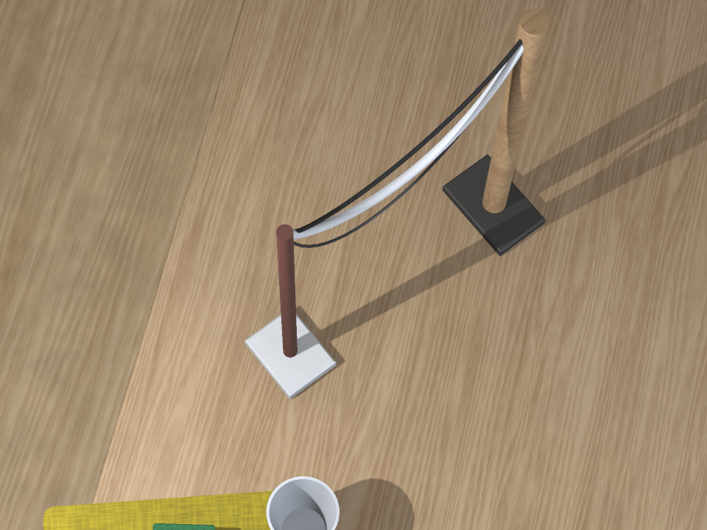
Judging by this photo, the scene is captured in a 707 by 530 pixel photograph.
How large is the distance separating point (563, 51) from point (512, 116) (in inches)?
13.91

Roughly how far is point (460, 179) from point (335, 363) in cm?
26.5

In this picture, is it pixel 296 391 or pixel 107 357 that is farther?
pixel 107 357

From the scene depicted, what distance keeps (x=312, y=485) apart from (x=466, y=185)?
1.352ft

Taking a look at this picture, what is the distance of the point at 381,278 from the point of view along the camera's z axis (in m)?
2.062

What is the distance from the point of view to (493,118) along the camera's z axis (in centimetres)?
213.9

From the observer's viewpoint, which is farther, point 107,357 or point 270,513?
point 107,357

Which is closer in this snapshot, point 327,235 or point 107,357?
point 327,235

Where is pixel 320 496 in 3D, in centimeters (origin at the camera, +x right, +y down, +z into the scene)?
(-3.4, 24.4, 191.3)

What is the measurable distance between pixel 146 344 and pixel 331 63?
0.409m

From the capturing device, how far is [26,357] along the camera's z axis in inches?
112.48

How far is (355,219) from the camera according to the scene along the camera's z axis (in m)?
2.089

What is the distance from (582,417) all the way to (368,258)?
0.987 feet

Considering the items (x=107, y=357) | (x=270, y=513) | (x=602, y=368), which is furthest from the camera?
(x=107, y=357)

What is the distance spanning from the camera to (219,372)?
6.620 ft

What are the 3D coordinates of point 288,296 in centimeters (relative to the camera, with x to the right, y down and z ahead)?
(-6.6, 3.2, 183.1)

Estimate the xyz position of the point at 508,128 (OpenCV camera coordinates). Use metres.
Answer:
(0.160, -0.141, 1.875)

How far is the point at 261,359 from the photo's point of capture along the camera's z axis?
2.009 meters

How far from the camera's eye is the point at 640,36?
2.183m

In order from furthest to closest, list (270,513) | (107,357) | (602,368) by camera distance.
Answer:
(107,357) → (602,368) → (270,513)

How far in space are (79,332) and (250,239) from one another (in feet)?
2.847

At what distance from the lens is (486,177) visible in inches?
82.46

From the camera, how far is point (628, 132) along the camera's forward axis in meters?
2.136
